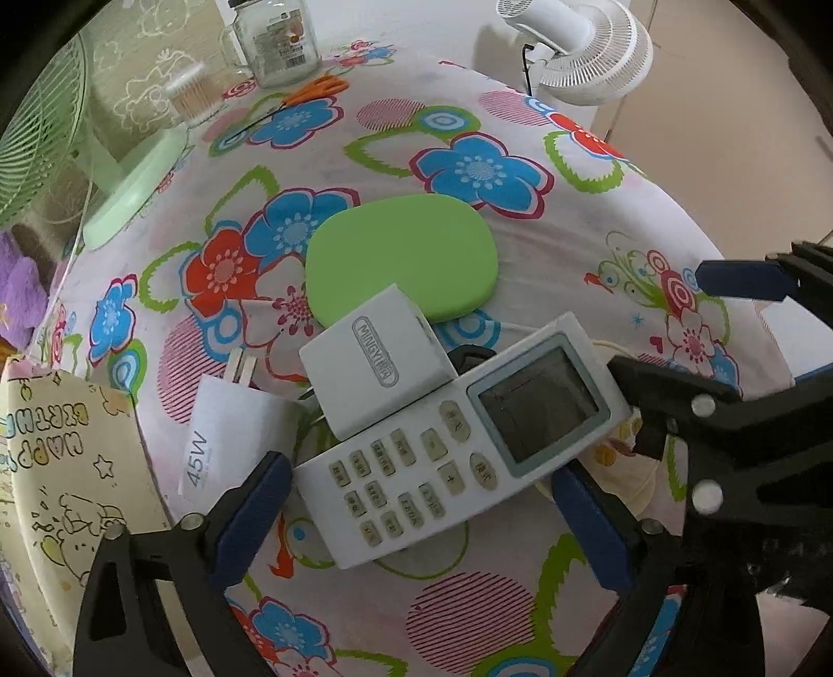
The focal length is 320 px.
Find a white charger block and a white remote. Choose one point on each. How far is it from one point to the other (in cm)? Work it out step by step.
White charger block: at (380, 358), depth ≈ 10.6 cm
White remote: at (443, 459), depth ≈ 9.9 cm
Offset across the image ≈ 3.9 cm
Depth offset = 10.6 - 9.9 = 0.7 cm
Straight-line distance = √(offset across the image² + depth offset²) = √(3.9² + 0.7²) = 4.0 cm
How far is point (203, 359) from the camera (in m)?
0.14
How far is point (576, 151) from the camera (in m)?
0.17
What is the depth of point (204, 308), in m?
0.15
